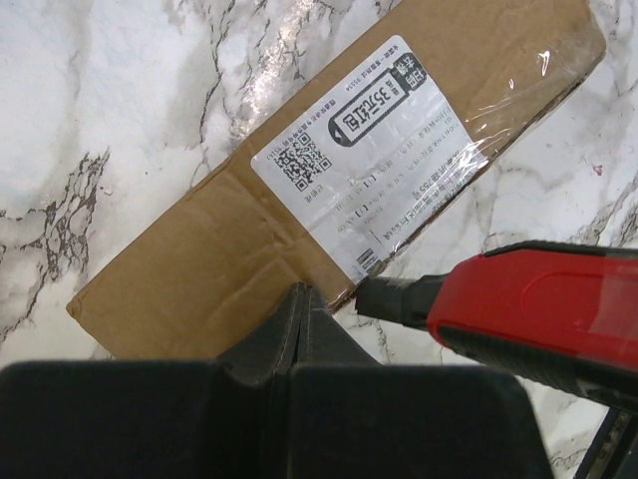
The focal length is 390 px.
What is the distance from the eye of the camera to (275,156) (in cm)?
14.3

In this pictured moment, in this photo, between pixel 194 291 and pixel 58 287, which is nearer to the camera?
pixel 194 291

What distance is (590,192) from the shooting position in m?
0.26

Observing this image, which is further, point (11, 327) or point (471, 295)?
point (11, 327)

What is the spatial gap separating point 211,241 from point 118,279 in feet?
0.12

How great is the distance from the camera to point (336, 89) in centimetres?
14.3

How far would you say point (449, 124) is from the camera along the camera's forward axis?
151 millimetres

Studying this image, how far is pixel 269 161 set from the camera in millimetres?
142

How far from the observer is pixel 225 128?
0.21 m

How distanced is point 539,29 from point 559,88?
0.080 ft

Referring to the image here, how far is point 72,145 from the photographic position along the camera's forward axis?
7.55 inches

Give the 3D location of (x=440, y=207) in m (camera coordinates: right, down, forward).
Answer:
(0.047, -0.015, 0.155)

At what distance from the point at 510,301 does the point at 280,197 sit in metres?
0.09

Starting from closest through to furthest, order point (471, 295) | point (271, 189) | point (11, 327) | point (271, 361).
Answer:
point (271, 361)
point (471, 295)
point (271, 189)
point (11, 327)

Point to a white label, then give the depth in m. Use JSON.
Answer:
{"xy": [374, 170], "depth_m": 0.148}

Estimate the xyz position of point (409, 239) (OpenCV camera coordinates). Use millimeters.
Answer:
(34, -2, 154)

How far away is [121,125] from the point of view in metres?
0.20

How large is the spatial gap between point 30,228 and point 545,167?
0.983 ft
